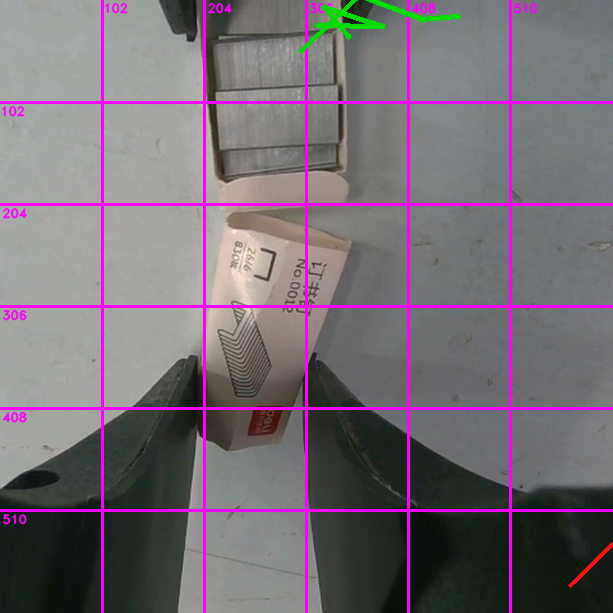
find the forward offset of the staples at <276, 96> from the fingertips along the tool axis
About 3.3 cm.
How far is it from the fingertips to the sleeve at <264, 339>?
About 2.5 cm.
